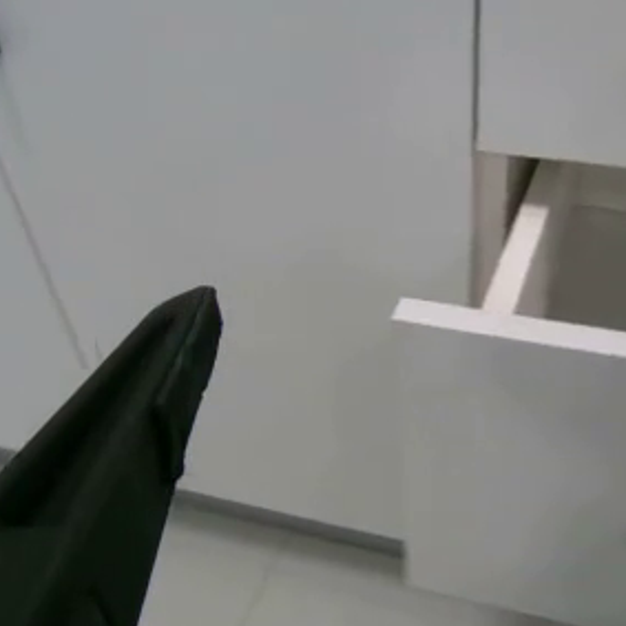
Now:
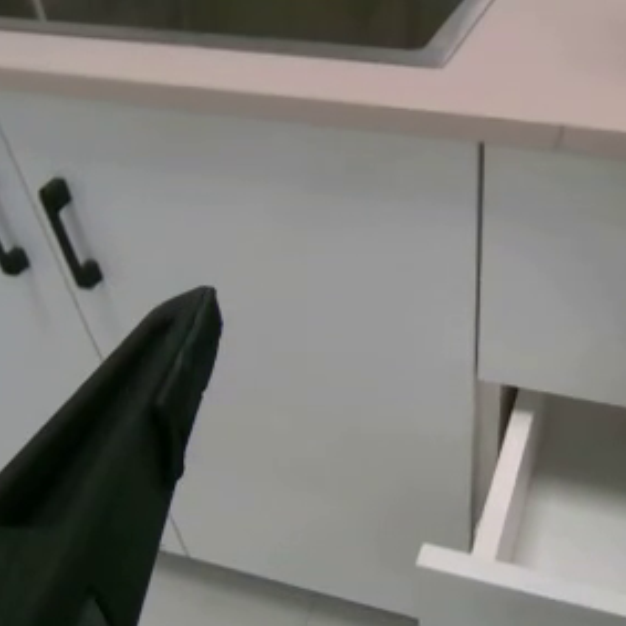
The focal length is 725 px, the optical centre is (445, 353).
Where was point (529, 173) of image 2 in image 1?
out of view
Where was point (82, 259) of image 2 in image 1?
out of view
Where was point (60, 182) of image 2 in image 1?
out of view
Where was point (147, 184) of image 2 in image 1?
out of view
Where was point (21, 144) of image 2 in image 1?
out of view
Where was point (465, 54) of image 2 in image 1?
out of view
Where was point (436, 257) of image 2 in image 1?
out of view
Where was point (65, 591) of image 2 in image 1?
on the gripper
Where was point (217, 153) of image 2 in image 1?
out of view
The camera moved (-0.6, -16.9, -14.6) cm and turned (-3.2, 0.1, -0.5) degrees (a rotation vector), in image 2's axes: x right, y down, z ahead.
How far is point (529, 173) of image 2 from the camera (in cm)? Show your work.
Match in image 1: out of view, so can't triangulate
Estimated depth ≈ 44.8 cm
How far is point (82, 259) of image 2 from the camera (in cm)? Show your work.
Match in image 1: out of view, so can't triangulate
Estimated depth ≈ 60.1 cm
